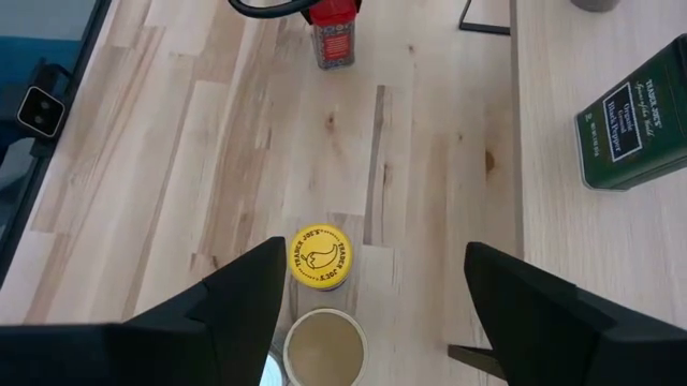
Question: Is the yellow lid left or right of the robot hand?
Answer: Left.

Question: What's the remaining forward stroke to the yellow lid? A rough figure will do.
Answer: About 0.13 metres.

